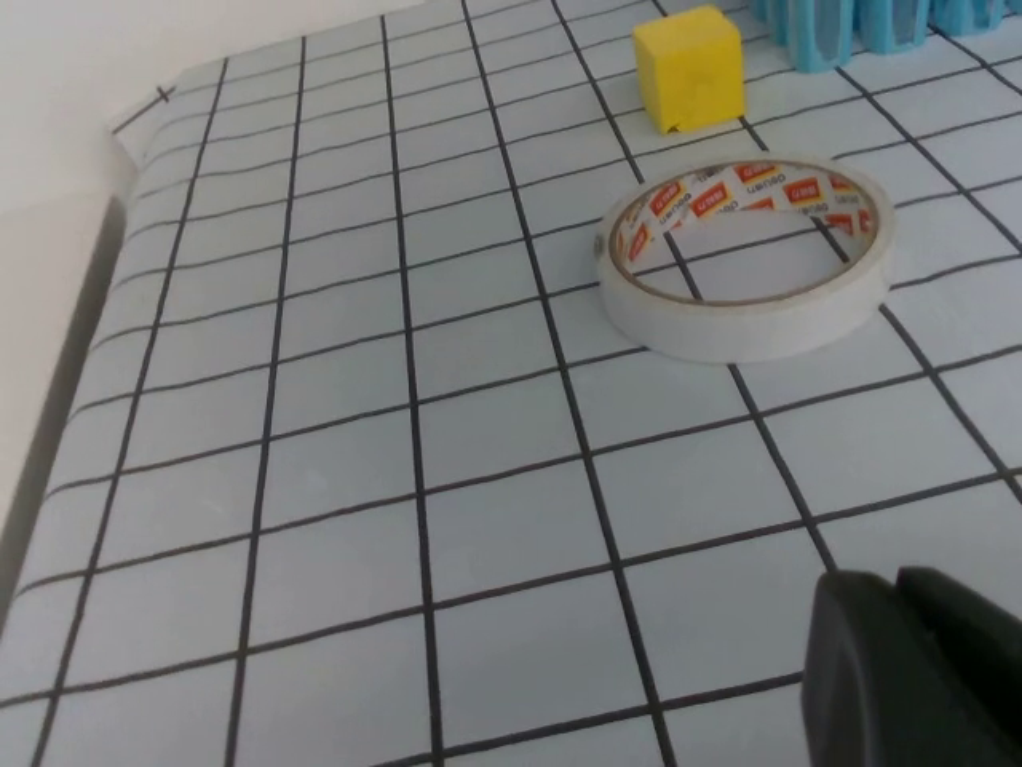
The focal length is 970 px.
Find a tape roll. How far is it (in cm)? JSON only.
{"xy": [789, 323], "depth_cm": 29.0}
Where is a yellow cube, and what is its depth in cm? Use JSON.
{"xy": [687, 51], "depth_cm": 39.8}
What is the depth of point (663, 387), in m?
0.30
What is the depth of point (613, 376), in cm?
30.8
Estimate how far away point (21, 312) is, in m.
0.56
